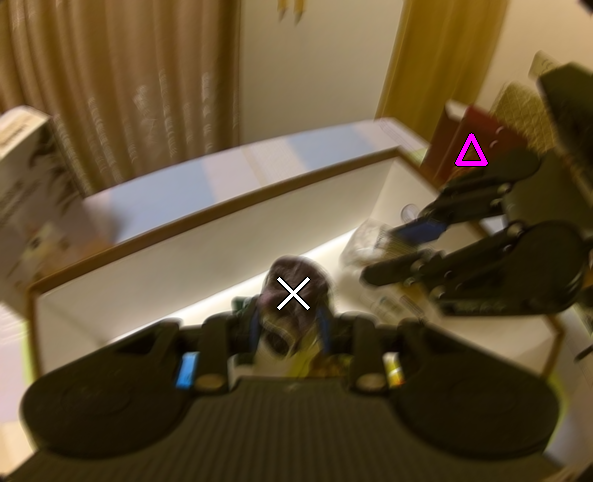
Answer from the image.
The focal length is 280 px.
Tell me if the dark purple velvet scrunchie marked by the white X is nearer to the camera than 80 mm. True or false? False
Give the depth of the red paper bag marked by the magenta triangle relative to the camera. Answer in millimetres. ~285 mm
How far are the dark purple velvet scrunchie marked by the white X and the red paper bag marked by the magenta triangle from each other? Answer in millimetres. ~303 mm
